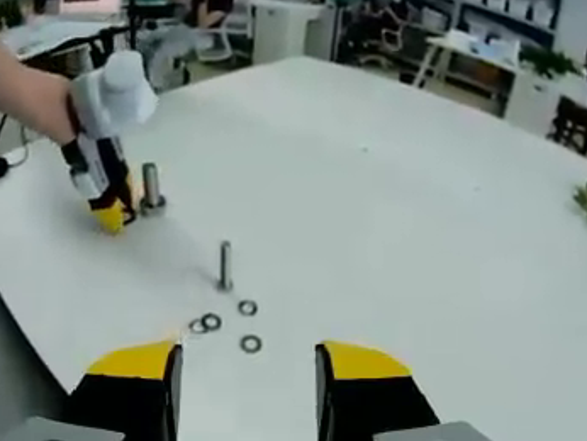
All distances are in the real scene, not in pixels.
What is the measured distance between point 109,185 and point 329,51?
4.017m

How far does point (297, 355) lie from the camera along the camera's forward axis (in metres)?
0.305

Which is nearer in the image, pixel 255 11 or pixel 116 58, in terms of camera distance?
pixel 116 58

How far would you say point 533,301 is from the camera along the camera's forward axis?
1.255ft

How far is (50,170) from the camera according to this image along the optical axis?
0.472 meters

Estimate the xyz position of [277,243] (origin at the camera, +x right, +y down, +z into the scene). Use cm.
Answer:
(-1.8, 2.7, 42.0)

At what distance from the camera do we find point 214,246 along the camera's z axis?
0.399 meters

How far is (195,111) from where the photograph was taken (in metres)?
0.711

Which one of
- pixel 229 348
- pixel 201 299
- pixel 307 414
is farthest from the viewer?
pixel 201 299

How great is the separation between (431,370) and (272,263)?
0.205 m

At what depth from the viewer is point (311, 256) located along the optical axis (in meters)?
0.409

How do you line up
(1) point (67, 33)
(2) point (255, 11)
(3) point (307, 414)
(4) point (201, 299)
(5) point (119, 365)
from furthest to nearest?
(2) point (255, 11), (1) point (67, 33), (4) point (201, 299), (3) point (307, 414), (5) point (119, 365)

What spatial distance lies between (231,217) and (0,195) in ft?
1.174

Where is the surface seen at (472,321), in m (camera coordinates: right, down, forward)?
(0.202, 0.114, 0.354)

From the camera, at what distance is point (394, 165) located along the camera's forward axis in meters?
0.614

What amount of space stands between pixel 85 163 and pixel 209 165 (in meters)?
0.239

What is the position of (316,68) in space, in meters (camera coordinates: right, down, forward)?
(0.088, -0.497, 1.111)

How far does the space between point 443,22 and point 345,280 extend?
5.287 meters

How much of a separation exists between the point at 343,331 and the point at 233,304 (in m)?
0.110

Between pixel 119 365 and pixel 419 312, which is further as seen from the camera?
pixel 419 312

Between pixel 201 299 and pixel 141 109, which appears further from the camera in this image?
pixel 201 299

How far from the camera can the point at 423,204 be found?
1.723ft

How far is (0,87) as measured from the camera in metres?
0.228
